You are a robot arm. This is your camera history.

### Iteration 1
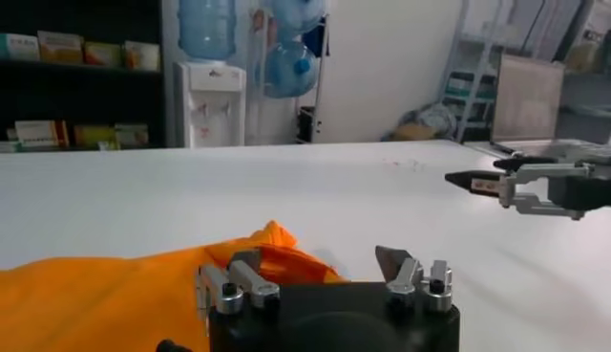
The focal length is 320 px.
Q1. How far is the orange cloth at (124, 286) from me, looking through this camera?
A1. The camera is 24.9 cm from the orange cloth at (124, 286).

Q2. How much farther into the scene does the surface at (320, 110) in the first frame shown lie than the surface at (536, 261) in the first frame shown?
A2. 178.9 cm more distance.


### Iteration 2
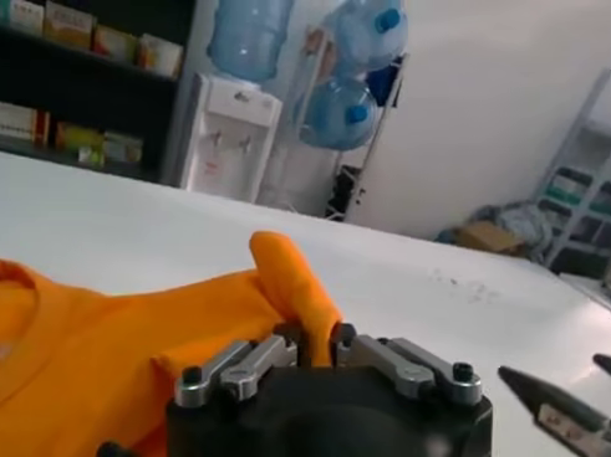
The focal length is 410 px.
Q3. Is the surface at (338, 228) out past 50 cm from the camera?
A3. yes


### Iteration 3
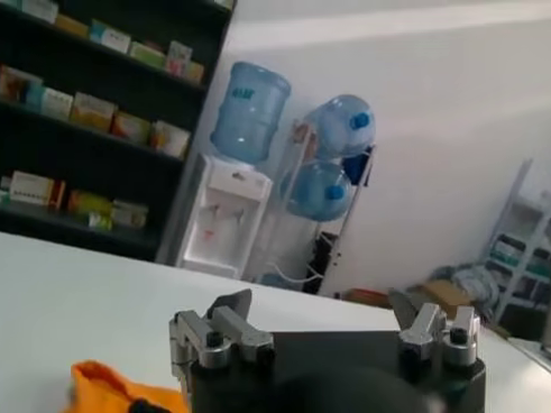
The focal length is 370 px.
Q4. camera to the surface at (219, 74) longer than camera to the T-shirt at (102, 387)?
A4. yes

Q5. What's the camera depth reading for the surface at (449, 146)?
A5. Estimated at 218.2 cm.

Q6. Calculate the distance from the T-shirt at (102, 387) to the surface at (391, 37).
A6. My estimate is 205.7 cm.

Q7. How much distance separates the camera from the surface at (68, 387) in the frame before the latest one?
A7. 22.0 cm, roughly.

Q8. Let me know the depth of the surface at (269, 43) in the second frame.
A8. I'd estimate 144.8 cm.

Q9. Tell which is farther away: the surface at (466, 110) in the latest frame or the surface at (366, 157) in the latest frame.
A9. I'd go with the surface at (466, 110) in the latest frame.

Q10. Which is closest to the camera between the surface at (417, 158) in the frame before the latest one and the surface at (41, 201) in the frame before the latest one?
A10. That would be the surface at (41, 201) in the frame before the latest one.

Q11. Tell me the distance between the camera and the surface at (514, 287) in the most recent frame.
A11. Close to 222.5 cm.

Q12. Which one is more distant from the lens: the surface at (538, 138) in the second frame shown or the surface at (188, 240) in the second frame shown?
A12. The surface at (538, 138) in the second frame shown sits farther back.

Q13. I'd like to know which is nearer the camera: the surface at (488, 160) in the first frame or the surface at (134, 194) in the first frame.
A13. I'd say the surface at (134, 194) in the first frame.

